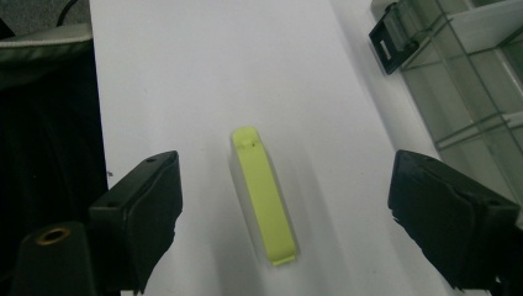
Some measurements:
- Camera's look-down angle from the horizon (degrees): 74°
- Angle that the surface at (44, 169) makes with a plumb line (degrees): 31°
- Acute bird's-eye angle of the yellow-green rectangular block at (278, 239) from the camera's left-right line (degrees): 73°
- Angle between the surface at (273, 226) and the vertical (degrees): 88°
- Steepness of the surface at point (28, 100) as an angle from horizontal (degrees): 48°
